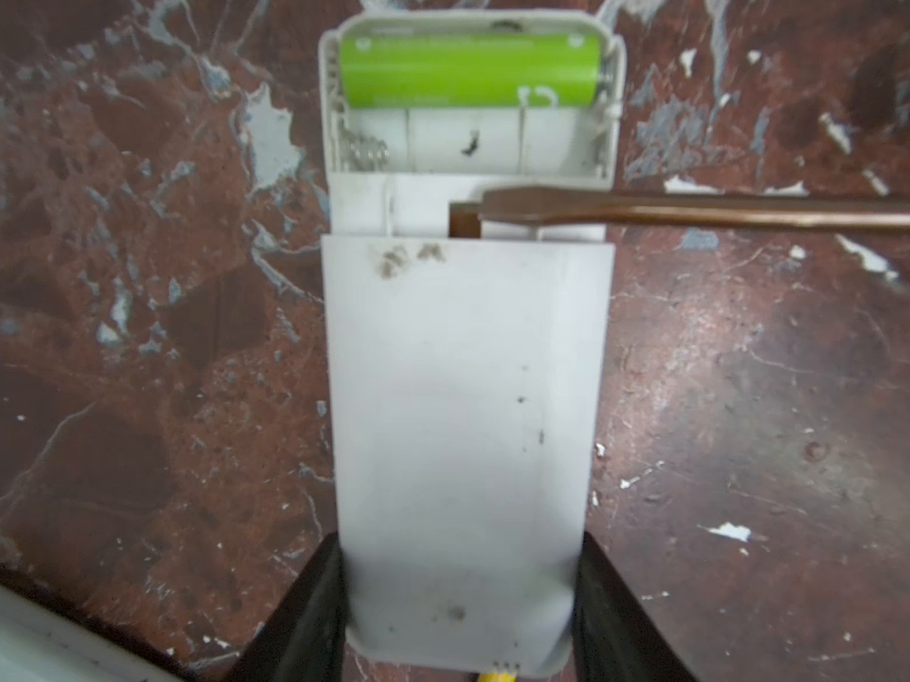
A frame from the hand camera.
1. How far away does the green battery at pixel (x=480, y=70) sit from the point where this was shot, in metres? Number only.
0.066
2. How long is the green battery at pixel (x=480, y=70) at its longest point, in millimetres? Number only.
44
